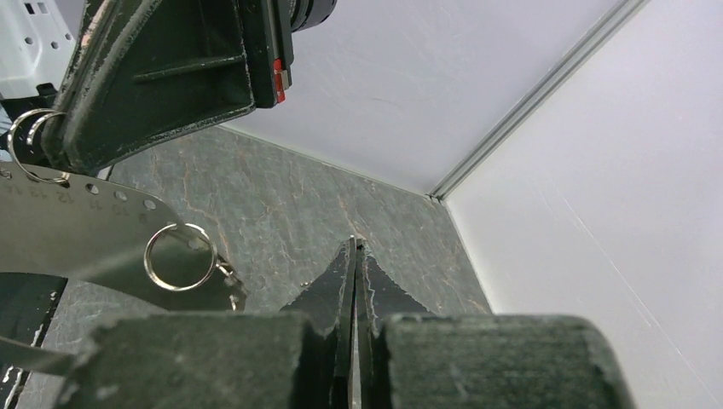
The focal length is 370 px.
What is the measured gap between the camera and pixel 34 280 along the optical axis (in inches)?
14.11

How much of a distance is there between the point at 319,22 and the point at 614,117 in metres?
0.671

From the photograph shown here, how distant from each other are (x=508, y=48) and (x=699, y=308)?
54.4cm

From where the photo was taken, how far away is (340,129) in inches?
32.20

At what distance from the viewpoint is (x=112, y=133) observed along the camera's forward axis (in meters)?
0.125

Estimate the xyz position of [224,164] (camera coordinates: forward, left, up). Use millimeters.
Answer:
(611, 224, 68)

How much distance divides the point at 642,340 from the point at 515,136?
1.577 feet

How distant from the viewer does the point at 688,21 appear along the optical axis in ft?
2.054

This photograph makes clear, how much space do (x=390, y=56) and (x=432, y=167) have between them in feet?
1.085

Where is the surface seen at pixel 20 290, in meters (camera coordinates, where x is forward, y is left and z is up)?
(0.347, 0.322, -0.080)

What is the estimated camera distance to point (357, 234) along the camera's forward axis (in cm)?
68.1

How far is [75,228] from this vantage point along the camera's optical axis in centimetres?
11.8

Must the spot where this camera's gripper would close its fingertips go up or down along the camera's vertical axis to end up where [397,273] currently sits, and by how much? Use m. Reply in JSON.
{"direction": "down", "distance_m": 0.107}

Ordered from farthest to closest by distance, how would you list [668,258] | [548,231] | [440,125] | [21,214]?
[440,125] > [548,231] > [668,258] > [21,214]

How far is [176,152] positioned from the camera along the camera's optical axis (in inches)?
22.45

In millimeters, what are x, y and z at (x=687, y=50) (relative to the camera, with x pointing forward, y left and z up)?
(617, -552, 261)

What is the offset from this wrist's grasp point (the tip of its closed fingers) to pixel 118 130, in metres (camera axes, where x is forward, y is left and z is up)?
(-0.023, 0.082, 0.043)

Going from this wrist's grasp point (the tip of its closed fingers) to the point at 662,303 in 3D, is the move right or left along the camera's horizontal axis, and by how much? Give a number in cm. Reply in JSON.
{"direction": "right", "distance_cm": 46.5}

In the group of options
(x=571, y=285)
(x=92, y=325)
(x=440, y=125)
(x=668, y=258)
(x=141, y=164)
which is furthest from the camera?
(x=440, y=125)

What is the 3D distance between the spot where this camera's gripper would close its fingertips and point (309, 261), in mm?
437

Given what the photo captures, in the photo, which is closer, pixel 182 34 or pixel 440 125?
pixel 182 34

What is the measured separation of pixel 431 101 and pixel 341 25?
0.260m

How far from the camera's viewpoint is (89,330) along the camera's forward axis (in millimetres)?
357

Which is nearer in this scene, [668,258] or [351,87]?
[668,258]

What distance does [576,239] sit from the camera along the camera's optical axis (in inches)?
27.06

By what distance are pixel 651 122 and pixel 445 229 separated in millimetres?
435
